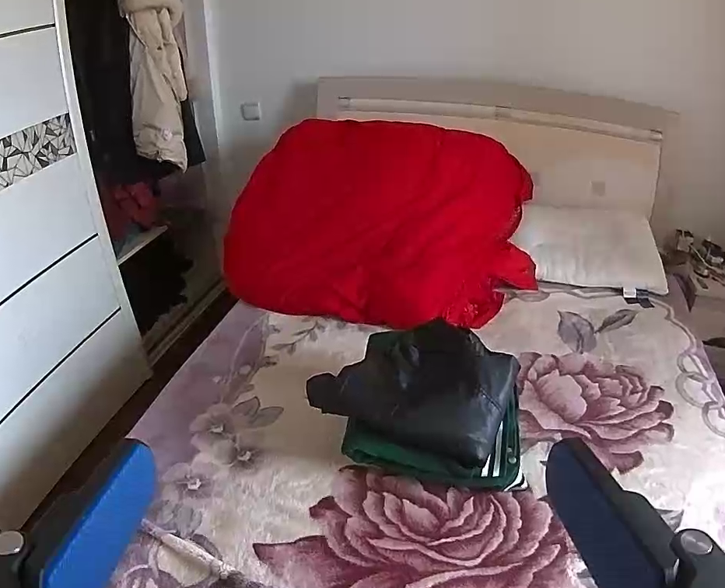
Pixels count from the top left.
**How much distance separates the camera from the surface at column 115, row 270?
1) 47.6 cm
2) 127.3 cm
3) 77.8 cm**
2)

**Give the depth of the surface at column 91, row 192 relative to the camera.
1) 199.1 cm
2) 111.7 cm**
2)

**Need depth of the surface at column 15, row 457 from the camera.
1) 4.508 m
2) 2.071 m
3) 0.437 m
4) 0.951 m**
4)

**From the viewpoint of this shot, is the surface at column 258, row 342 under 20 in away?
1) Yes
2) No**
2)

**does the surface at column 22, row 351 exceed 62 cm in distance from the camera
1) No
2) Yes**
2)

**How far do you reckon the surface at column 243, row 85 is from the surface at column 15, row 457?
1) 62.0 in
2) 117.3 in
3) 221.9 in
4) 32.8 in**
1)

